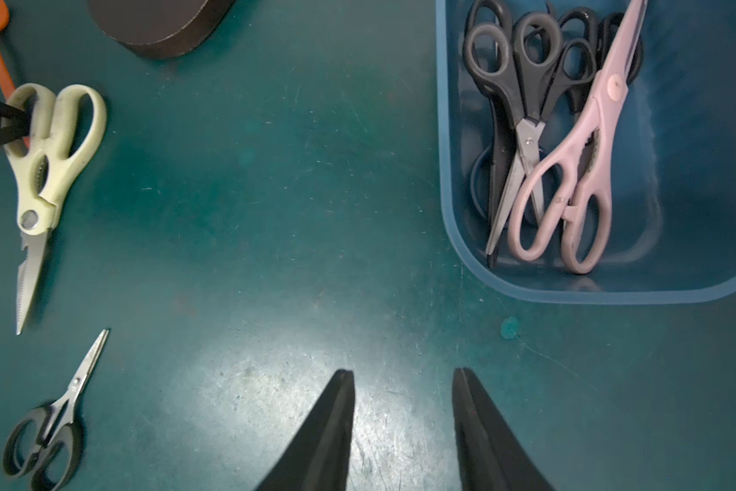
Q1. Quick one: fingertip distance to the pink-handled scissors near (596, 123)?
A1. 20.3 cm in a straight line.

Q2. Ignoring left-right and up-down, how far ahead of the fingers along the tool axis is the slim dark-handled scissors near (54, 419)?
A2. The slim dark-handled scissors near (54, 419) is 7.9 cm ahead.

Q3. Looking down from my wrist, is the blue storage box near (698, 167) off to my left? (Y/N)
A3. N

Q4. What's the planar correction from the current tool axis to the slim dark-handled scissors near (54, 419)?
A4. The alignment correction needed for the slim dark-handled scissors near (54, 419) in the end effector's frame is 26.7 cm left and 14.1 cm down.

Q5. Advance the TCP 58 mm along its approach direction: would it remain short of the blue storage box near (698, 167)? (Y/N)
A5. Y

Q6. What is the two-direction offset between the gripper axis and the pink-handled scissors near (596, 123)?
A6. To center the pink-handled scissors near (596, 123) on the tool axis, the gripper moves 13.3 cm right and 5.8 cm up.

